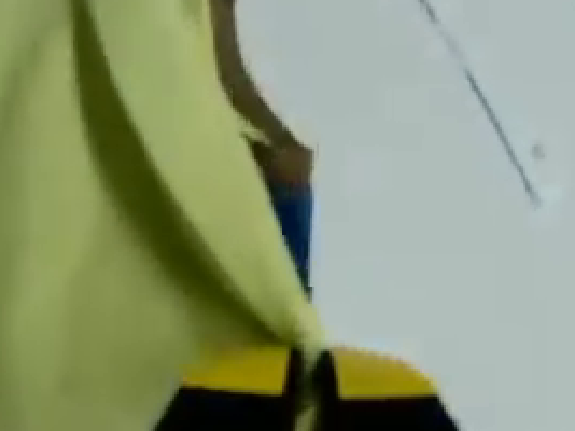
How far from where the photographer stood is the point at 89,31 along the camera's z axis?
155 millimetres

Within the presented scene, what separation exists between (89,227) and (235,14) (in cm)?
15.2

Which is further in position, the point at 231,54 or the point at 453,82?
the point at 453,82

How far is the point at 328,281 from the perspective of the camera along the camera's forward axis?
0.202m

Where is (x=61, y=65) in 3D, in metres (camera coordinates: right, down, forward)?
(-0.087, -0.053, 0.150)

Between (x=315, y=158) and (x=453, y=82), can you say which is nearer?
(x=315, y=158)

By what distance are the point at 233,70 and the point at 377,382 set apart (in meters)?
0.164

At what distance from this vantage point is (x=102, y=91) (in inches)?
5.90

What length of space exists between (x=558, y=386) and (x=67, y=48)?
34.1 cm

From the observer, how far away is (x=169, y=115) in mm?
147

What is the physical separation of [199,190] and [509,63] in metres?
0.358

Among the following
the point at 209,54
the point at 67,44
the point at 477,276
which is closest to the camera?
the point at 67,44

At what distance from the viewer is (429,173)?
26.2 cm

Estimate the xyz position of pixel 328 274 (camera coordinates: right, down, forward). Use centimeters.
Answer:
(1.8, 2.7, 20.4)

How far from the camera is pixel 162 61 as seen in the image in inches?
5.90

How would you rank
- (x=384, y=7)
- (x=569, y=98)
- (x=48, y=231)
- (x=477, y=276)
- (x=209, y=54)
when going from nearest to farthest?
(x=48, y=231), (x=209, y=54), (x=477, y=276), (x=384, y=7), (x=569, y=98)

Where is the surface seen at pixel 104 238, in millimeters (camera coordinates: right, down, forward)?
(-60, 9, 141)

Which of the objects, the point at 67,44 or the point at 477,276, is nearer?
the point at 67,44

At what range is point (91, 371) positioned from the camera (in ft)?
0.413

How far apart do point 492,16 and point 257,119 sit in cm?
33.1

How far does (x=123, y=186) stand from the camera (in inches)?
5.72

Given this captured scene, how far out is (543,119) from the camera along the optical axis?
1.209 feet

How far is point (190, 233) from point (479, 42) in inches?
13.19
